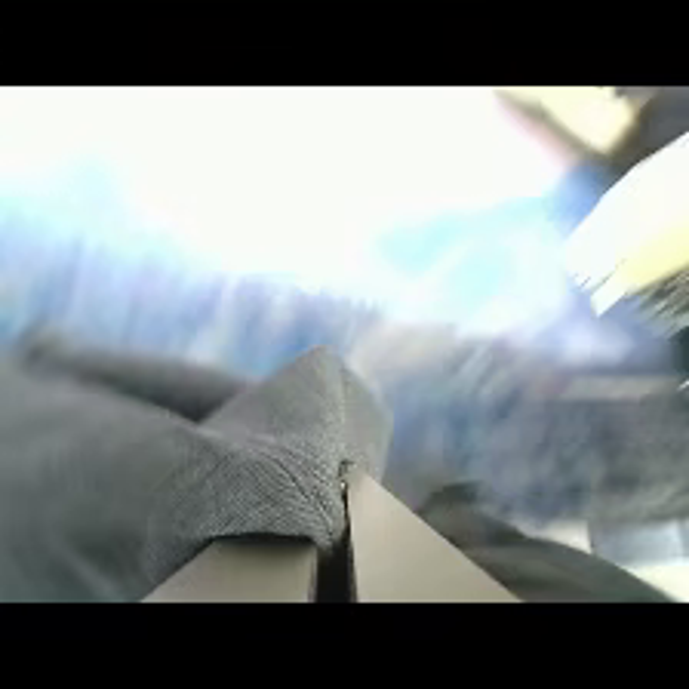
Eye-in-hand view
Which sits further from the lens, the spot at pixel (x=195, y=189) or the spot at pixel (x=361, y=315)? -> It would be the spot at pixel (x=361, y=315).
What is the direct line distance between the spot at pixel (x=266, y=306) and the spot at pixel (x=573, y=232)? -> About 21.5 in, straight-line.
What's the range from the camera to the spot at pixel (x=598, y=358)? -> About 35.9 in.
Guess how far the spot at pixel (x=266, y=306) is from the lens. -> About 22.2 in from the camera.
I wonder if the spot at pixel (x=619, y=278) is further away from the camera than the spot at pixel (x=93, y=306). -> yep
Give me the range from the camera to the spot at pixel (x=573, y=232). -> I'd estimate 37.4 in.
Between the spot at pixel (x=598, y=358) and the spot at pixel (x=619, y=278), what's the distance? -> Around 4.1 in, point to point.
